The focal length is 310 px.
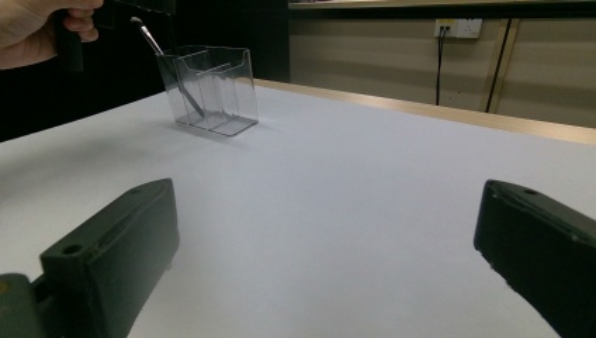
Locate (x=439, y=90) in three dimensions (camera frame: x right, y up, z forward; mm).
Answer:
(652, 357, 1400)

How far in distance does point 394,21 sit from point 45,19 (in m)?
1.374

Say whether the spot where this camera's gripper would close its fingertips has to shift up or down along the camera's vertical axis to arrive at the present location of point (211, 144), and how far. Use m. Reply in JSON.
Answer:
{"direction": "up", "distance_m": 0.037}

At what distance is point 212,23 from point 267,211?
0.982 meters

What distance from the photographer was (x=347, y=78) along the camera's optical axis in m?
1.638

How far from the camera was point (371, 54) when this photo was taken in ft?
4.940

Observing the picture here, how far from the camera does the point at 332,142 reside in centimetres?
36.7

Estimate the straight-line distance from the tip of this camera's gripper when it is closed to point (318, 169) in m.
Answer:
0.207

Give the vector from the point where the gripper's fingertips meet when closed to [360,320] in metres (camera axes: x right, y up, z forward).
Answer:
(0.028, -0.081, 0.063)

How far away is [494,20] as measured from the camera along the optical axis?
3.871 ft

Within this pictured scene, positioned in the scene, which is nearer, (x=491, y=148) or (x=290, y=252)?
(x=290, y=252)

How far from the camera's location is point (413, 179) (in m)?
0.291

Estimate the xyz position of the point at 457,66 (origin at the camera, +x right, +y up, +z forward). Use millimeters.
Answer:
(697, 442, 1322)

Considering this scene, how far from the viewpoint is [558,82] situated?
3.830 ft

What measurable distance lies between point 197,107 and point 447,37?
49.66 inches

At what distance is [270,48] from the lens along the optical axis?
1316 millimetres

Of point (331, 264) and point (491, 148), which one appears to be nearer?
point (331, 264)

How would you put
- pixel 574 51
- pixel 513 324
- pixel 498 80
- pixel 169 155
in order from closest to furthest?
pixel 513 324, pixel 169 155, pixel 574 51, pixel 498 80

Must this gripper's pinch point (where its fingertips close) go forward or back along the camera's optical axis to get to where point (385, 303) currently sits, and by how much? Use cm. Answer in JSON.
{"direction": "forward", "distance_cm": 7.1}

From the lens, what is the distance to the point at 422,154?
0.330 meters

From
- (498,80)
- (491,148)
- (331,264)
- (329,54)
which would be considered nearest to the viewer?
(331,264)

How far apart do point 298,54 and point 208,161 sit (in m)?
1.539

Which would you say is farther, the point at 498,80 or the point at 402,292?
the point at 498,80

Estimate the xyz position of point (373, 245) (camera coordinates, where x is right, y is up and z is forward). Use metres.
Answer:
(0.056, -0.056, 0.224)

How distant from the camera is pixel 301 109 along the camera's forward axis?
47.1 centimetres

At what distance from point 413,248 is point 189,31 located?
100.8cm

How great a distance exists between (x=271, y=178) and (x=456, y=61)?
1317mm
